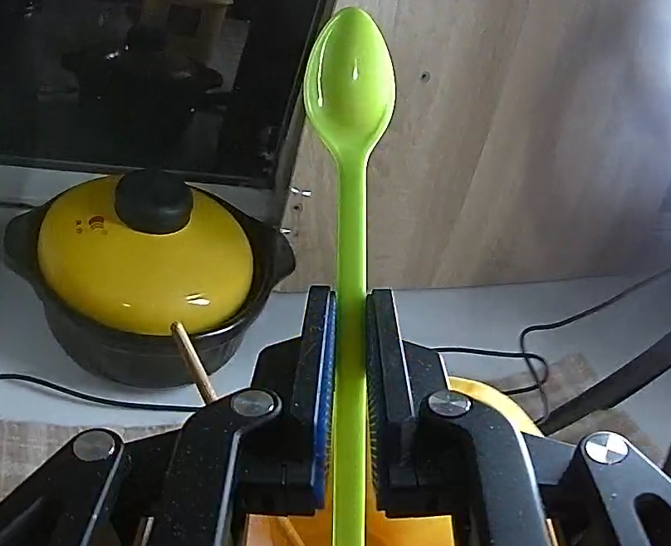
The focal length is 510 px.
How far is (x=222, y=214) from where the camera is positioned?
35.5cm

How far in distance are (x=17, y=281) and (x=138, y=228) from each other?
0.153 m

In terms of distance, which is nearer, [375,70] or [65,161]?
[375,70]

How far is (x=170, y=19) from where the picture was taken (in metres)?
0.382

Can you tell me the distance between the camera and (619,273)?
674 mm

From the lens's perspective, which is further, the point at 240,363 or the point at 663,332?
the point at 663,332

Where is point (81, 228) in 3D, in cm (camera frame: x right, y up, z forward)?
(-15.4, 2.2, 28.4)

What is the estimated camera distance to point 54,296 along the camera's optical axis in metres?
0.266

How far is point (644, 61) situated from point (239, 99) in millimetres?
446

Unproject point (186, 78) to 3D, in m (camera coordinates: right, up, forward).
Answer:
(-0.137, 0.171, 0.425)

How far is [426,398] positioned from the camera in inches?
3.28

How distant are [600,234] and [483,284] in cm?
18.9

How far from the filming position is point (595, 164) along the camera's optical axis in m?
0.518

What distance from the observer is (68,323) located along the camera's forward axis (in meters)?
0.266

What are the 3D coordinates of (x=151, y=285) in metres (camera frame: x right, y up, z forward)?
(-0.104, -0.010, 0.279)

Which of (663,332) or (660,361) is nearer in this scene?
(660,361)

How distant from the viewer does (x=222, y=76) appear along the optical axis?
17.07 inches

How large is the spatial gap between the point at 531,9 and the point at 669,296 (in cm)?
51.6

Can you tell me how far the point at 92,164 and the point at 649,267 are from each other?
0.791 m

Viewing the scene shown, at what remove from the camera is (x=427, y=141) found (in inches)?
16.40

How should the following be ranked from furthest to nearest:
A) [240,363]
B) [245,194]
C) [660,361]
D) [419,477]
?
[245,194] → [240,363] → [660,361] → [419,477]

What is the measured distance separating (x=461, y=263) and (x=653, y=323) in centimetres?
31.2

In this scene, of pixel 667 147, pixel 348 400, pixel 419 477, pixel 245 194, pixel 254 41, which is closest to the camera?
pixel 419 477
